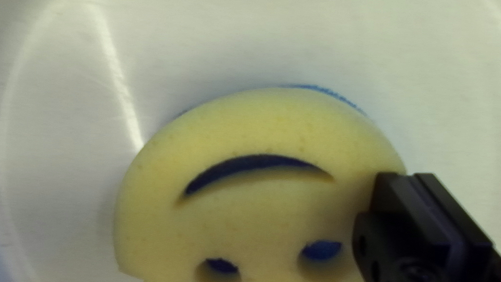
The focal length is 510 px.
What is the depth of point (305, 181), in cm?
15.6
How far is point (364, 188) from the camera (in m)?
0.156
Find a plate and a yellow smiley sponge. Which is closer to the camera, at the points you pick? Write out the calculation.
Plate: pixel (44, 145), depth ≈ 20.4 cm
Yellow smiley sponge: pixel (273, 208), depth ≈ 16.1 cm
Comparison: 16.1 < 20.4
Answer: yellow smiley sponge
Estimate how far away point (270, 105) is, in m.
0.149
